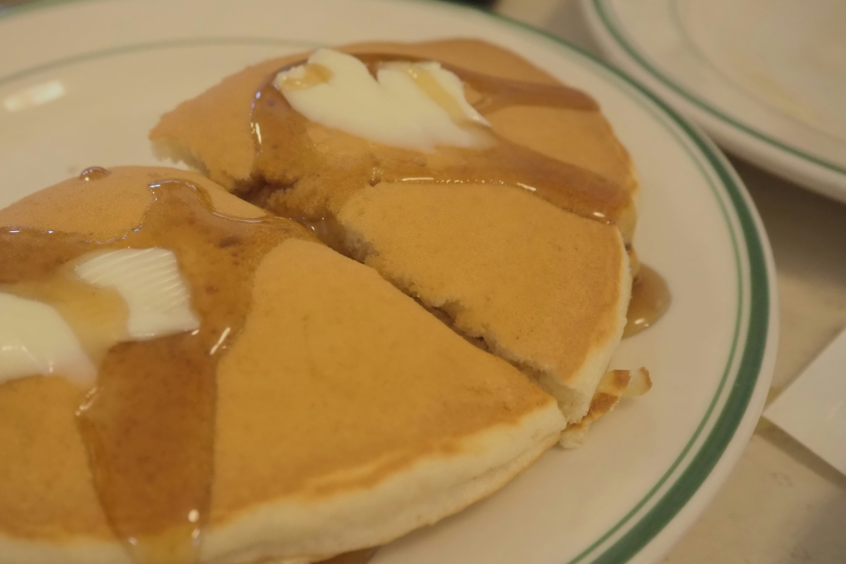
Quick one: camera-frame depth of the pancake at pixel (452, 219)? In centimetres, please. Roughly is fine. About 22 centimetres.
